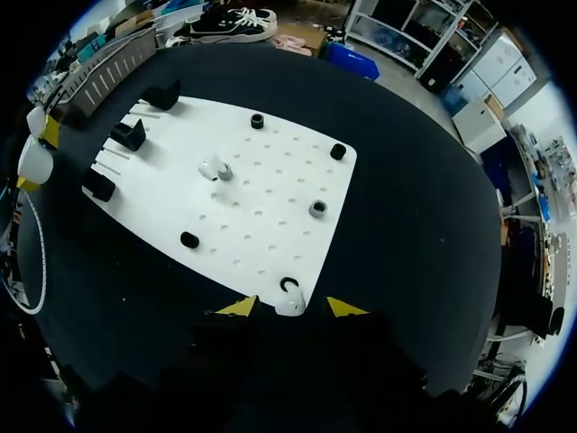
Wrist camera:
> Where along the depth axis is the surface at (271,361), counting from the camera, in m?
roughly 0.126 metres
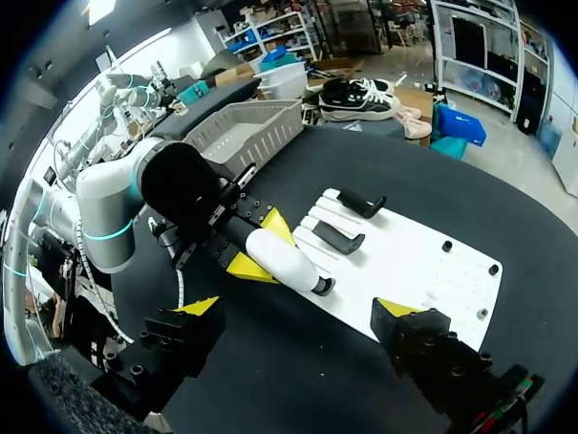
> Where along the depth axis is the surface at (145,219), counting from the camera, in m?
roughly 0.512 metres
